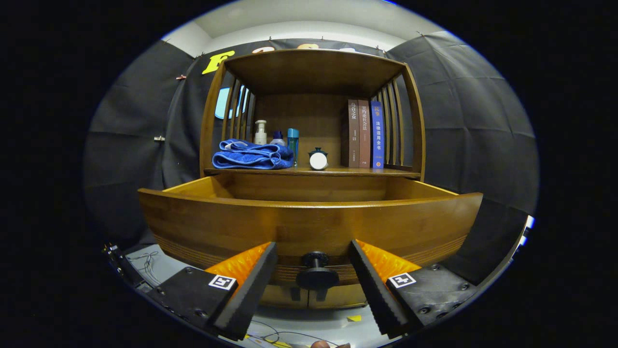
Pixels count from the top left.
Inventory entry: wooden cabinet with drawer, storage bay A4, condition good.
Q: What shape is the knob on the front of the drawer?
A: The knob is round.
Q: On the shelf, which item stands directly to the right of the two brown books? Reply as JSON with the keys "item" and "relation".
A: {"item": "blue book", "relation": "right of the two brown books"}
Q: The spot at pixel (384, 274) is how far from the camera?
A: 7.6 centimeters
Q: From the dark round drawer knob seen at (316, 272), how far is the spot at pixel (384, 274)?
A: 5.3 centimeters
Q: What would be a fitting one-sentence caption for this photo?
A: A two-fingered gripper faces a wooden cabinet with an open drawer and a shelf of books and other items.
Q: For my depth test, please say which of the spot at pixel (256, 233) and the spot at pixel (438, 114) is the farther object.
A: The spot at pixel (438, 114)
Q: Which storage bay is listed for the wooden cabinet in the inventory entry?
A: Bay A4
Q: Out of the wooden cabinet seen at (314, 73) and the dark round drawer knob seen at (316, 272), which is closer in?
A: The dark round drawer knob
